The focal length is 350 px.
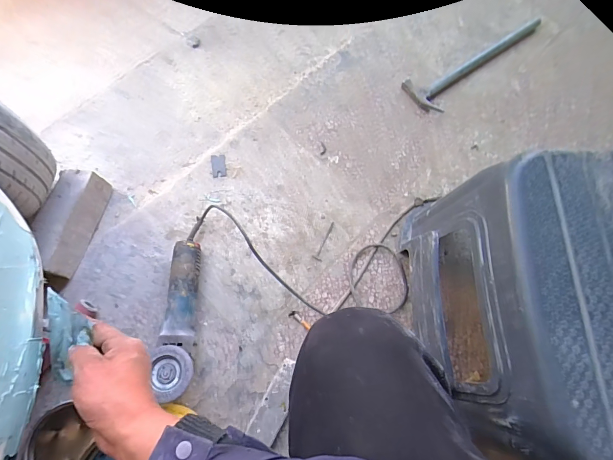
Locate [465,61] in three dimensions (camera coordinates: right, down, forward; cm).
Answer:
(42.7, -45.1, 93.5)

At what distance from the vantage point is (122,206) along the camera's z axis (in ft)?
2.55

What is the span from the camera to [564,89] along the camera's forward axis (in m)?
0.96

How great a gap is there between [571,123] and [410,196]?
1.691ft

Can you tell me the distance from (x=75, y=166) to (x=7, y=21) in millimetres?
739

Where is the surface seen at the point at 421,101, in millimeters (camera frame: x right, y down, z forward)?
(293, -328, 886)

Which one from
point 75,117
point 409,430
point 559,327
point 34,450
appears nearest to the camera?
point 409,430

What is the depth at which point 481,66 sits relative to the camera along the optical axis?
0.95 metres

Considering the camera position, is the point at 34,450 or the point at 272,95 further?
the point at 272,95

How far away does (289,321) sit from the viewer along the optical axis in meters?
0.71

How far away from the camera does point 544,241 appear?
43.7cm

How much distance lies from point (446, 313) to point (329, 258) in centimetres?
27.7

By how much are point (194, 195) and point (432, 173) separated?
56.3 centimetres

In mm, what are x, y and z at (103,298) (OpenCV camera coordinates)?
(-410, 139, 704)

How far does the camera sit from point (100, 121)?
84.9 centimetres

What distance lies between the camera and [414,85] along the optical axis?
888 mm

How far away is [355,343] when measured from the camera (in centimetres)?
35.6

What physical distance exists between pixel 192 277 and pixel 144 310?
0.13 m

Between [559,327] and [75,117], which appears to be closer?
[559,327]

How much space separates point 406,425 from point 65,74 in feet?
3.69

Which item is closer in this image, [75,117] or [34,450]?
[34,450]

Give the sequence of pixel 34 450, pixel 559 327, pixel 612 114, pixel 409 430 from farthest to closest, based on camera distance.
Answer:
pixel 612 114
pixel 34 450
pixel 559 327
pixel 409 430

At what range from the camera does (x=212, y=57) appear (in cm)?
91.8
